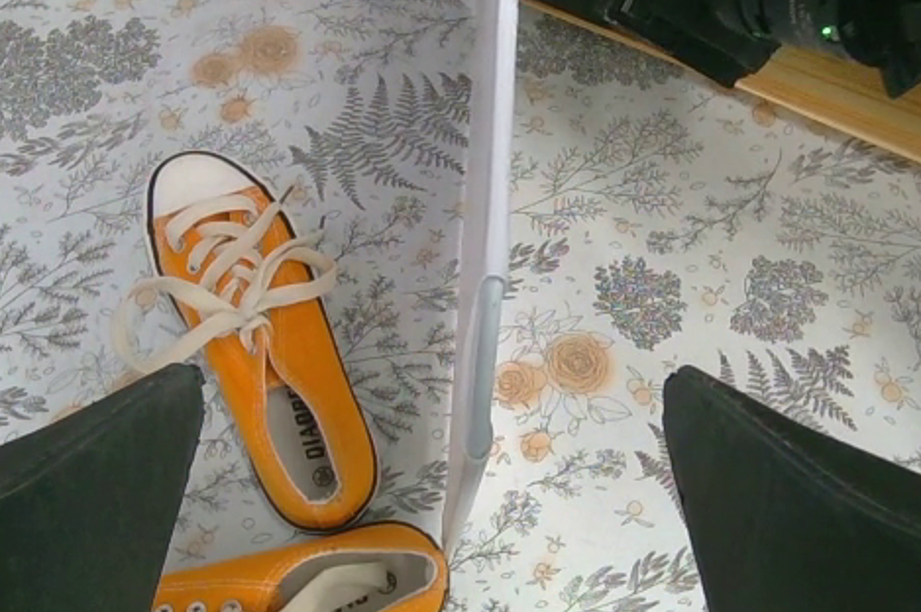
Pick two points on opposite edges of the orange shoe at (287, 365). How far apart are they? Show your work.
Physical span ≈ 19.1 cm
Edges: (145, 223), (374, 452)
Span in pixels = √((374 − 145)² + (452 − 223)²) = 324 px
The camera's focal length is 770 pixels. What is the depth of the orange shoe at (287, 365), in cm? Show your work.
Depth = focal length × physical span ÷ span in pixels = 770 × 19.1 ÷ 324 = 45.4 cm
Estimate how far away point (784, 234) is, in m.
0.506
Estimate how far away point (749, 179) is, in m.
0.522
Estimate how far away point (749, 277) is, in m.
0.492
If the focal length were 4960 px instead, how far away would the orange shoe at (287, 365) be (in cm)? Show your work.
Depth = focal length × physical span ÷ span in pixels = 4960 × 19.1 ÷ 324 = 292.4 cm
